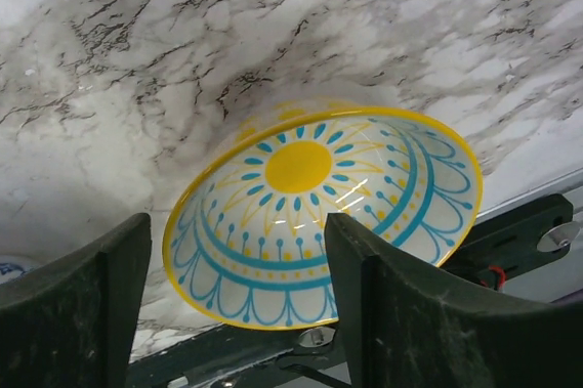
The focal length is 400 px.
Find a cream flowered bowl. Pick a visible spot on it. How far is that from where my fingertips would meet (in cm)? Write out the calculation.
Where the fingertips would meet: at (238, 220), depth ~ 14.9 cm
Cream flowered bowl: at (245, 250), depth ~ 19.4 cm
Ahead = object depth - fingertip depth = 19.4 - 14.9 = 4.5 cm
Right of the fingertips ~ 0.1 cm
Down from the fingertips ~ 2.0 cm
Total distance = sqrt(ahead**2 + right**2 + down**2) = sqrt(4.5**2 + 0.1**2 + 2.0**2) = 4.9 cm
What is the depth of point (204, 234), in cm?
17.5
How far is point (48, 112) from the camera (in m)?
0.159
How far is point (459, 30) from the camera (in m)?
0.166
